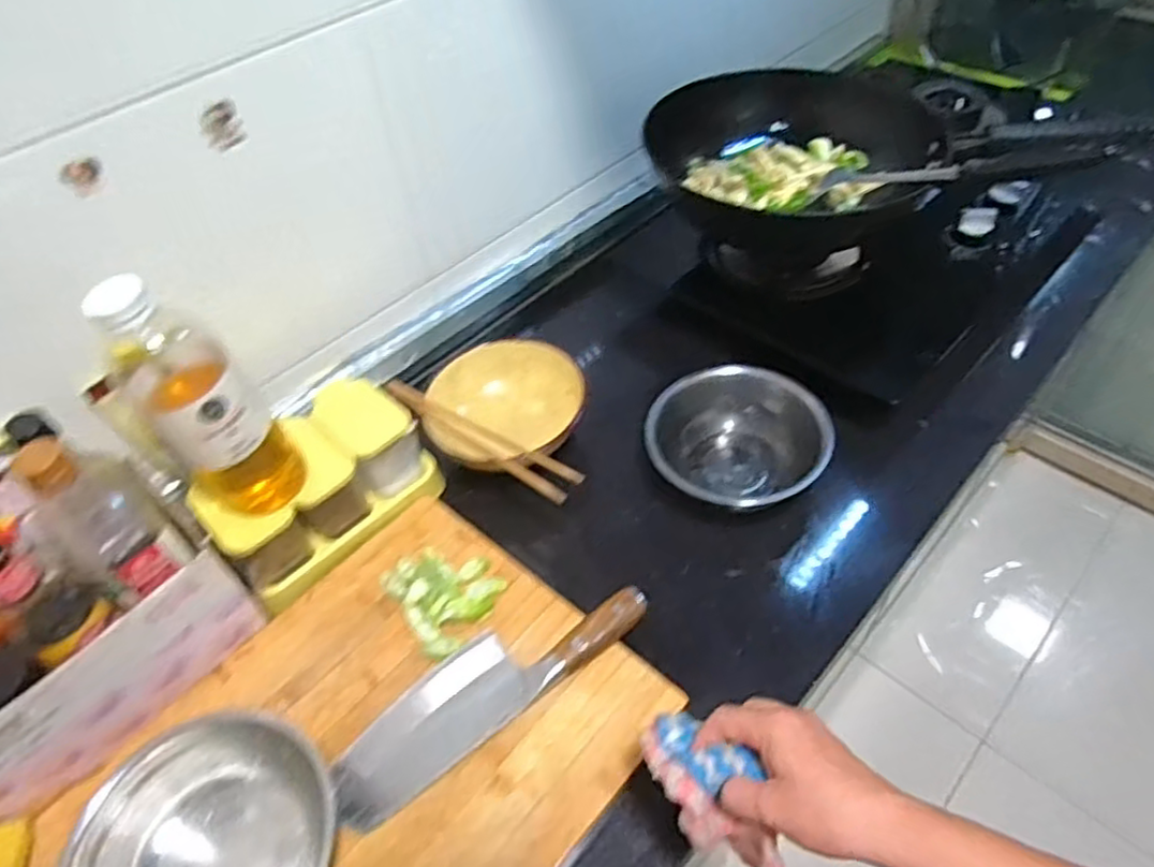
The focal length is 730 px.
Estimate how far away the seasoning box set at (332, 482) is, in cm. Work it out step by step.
Endpoints: (222, 555), (412, 414)
Real size ≈ 23.7 cm
Size in pixels = √((412 - 222)² + (555 - 414)²) = 237 px
Distance = focal length · real size / size in pixels = 730 · 23.7 / 237 = 73.0 cm
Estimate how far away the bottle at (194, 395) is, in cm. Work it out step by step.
Endpoints: (106, 278), (269, 513)
Real size ≈ 24.0 cm
Size in pixels = √((269 - 106)² + (513 - 278)²) = 286 px
Distance = focal length · real size / size in pixels = 730 · 24.0 / 286 = 61.3 cm
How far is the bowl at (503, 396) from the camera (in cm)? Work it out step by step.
Endpoints: (424, 394), (585, 394)
Real size ≈ 17.7 cm
Size in pixels = 585 - 424 = 161 px
Distance = focal length · real size / size in pixels = 730 · 17.7 / 161 = 80.3 cm
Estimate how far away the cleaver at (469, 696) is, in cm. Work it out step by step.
Endpoints: (338, 823), (638, 588)
Real size ≈ 32.7 cm
Size in pixels = √((638 - 338)² + (823 - 588)²) = 381 px
Distance = focal length · real size / size in pixels = 730 · 32.7 / 381 = 62.7 cm
